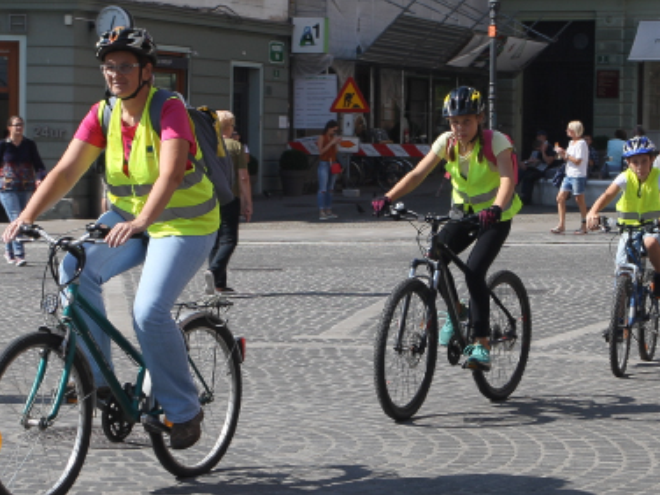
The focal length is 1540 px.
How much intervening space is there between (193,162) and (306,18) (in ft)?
86.9

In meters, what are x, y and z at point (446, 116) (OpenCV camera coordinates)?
(0.64, -0.71, 8.39)

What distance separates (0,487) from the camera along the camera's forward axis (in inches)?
229

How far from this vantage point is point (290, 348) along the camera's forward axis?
10.9 m

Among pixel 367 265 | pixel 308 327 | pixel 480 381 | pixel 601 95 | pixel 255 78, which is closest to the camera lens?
pixel 480 381

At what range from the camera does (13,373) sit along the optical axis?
5.81 m

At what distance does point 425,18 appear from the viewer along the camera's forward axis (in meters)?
37.5

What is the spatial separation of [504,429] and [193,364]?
2017mm

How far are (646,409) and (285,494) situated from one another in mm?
2858

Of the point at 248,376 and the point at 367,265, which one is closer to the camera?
the point at 248,376

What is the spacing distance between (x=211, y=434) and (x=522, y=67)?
113ft

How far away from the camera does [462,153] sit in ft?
28.2

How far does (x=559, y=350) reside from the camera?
1085 cm

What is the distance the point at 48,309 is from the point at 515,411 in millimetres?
3262

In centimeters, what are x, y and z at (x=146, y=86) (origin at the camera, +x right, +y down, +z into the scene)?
(-74, -65, 628)

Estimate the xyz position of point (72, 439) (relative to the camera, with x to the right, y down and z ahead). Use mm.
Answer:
(-1004, 750, 6105)

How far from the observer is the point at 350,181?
3300cm

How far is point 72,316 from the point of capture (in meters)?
6.04

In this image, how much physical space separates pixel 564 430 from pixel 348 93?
2041 cm

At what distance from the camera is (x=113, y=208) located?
21.7 feet

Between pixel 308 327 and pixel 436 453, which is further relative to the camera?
pixel 308 327

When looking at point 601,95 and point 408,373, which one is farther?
point 601,95

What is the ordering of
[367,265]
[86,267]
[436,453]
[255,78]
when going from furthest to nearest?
[255,78], [367,265], [436,453], [86,267]
